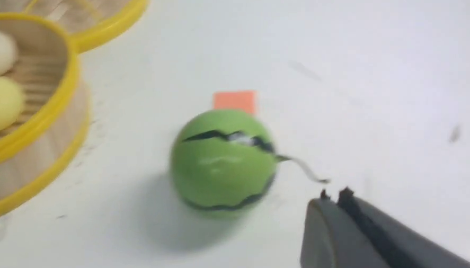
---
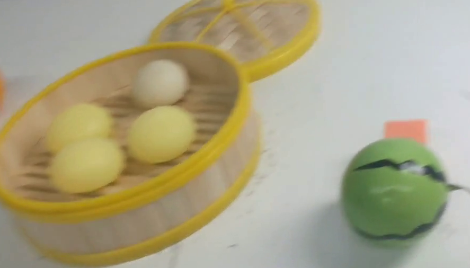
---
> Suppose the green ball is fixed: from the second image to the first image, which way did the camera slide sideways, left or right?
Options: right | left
right
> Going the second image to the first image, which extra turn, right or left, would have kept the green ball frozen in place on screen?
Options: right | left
left
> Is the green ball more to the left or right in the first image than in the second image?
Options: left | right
left
